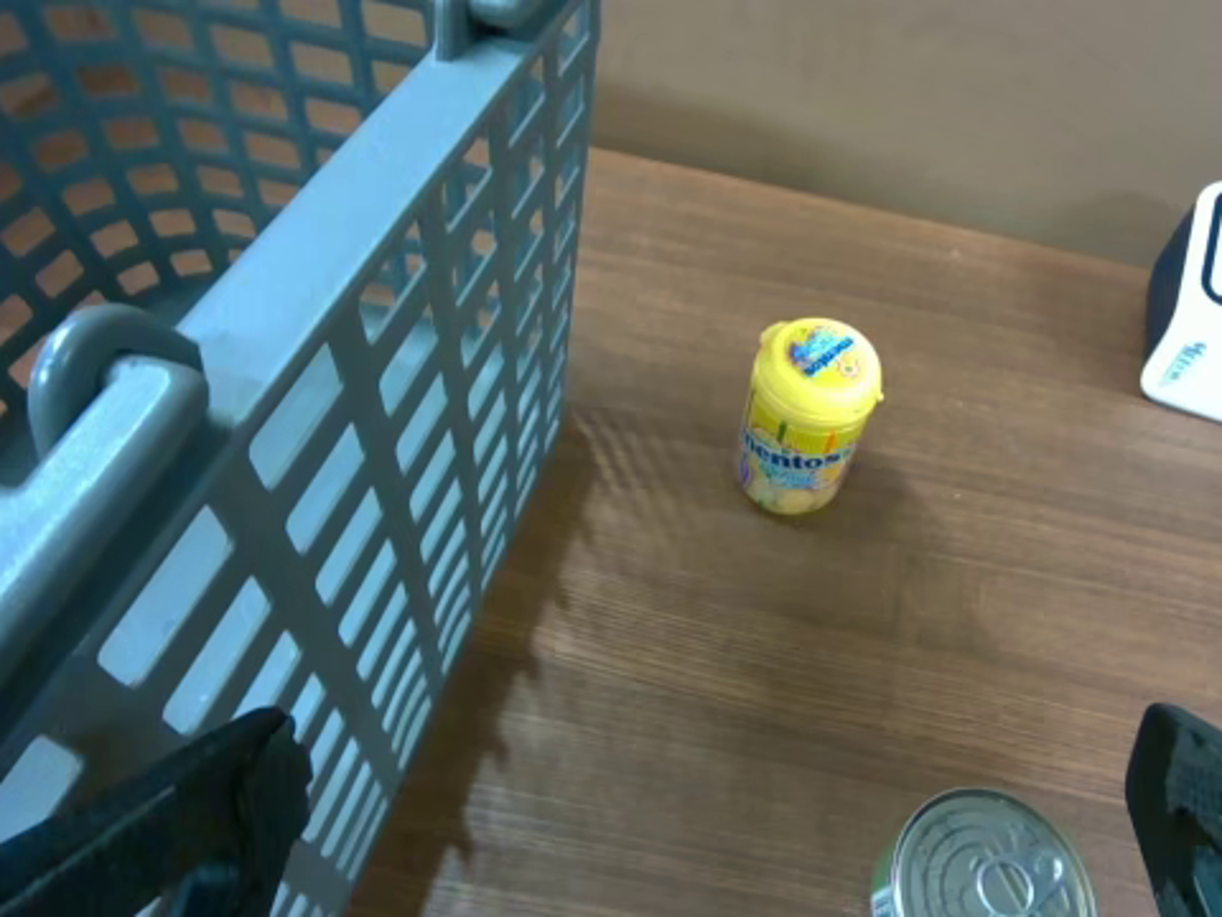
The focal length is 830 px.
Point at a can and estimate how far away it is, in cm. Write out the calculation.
Pixel: (981, 862)
Endpoints: (887, 853), (1075, 853)
Apparent size = 1075 - 887 = 188 px
Real size ≈ 7.1 cm
Distance from the camera = focal length · real size / apparent size = 830 · 7.1 / 188 = 31.3 cm
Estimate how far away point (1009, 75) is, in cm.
51.4
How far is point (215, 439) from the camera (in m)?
0.092
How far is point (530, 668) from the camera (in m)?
0.361
